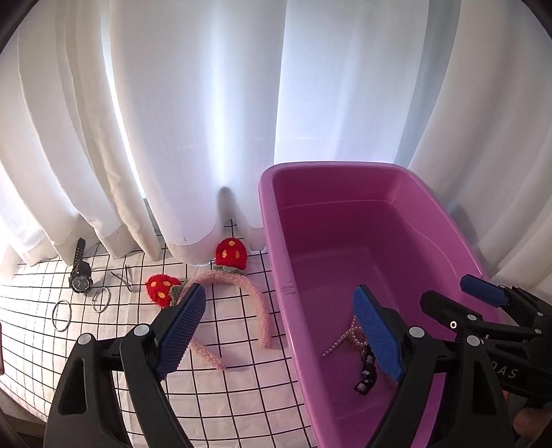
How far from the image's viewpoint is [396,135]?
29.2 cm

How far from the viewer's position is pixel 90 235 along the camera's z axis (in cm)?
37.4

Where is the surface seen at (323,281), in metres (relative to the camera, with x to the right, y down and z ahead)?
(0.084, 0.101, 0.376)

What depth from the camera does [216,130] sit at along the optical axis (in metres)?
0.307

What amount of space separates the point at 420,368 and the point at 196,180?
29.3cm

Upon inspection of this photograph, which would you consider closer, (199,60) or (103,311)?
(199,60)

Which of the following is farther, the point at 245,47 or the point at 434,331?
the point at 434,331

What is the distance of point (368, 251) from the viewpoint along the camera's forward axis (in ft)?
1.374

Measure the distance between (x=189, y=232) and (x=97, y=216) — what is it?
0.184 m

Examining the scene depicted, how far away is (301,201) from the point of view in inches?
12.48

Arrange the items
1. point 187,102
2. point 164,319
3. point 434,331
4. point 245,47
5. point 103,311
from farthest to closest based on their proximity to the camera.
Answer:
1. point 103,311
2. point 434,331
3. point 187,102
4. point 245,47
5. point 164,319

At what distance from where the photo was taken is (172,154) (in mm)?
227

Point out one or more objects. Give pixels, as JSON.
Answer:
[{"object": "wristwatch", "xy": [79, 280]}]

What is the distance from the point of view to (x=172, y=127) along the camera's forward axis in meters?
0.207

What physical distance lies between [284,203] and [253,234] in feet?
0.312

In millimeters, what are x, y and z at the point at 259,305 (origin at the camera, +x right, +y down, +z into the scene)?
(-26, 125, 322)

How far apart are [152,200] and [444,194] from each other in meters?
0.442

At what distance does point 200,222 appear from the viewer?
32.1cm
